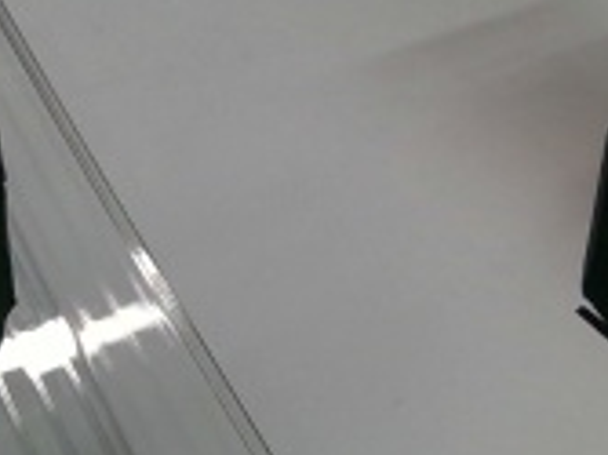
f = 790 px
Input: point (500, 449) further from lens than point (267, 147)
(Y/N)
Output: N.
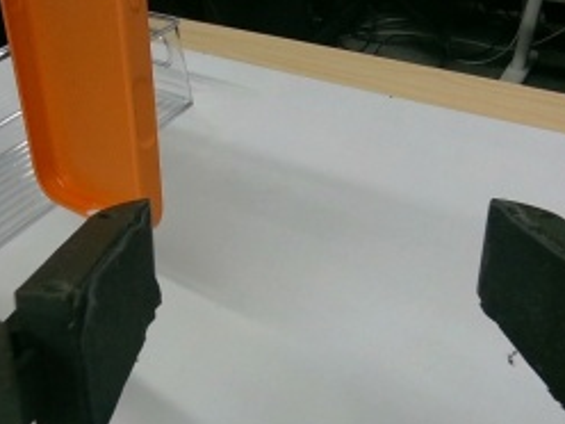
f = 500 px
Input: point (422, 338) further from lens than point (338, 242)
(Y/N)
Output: N.
